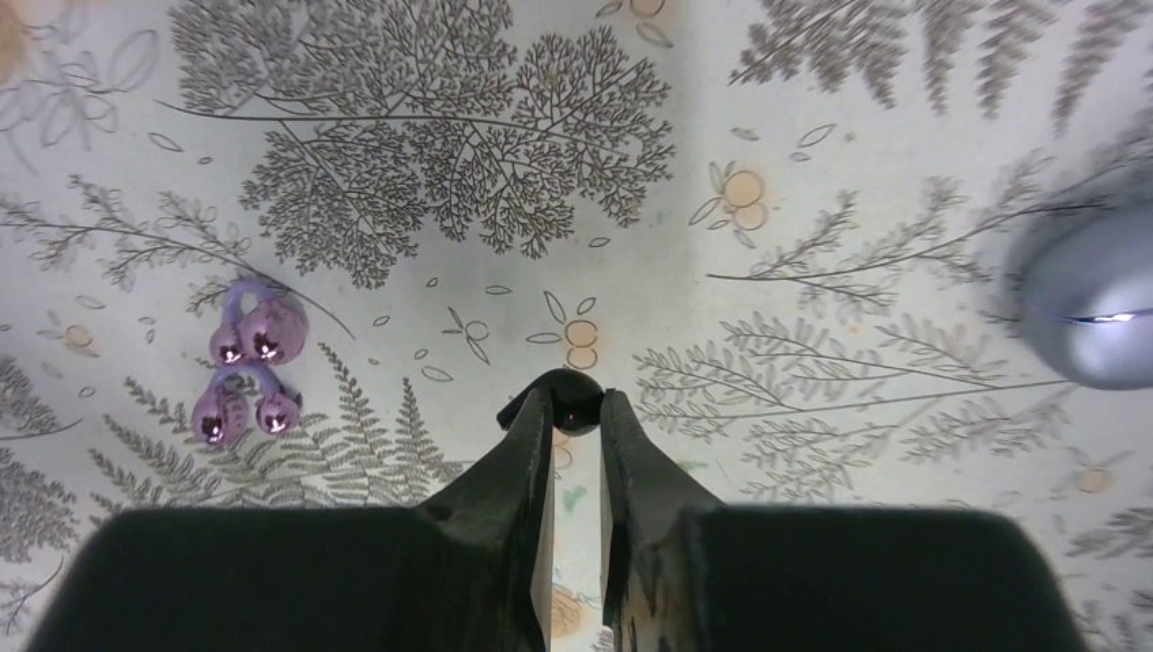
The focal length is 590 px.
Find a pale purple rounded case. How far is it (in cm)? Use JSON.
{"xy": [1092, 306], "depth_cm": 14.1}
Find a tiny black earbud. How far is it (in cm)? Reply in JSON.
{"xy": [577, 402], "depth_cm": 14.6}
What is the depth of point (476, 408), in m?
0.19
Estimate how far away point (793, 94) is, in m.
0.15
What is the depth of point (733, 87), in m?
0.15
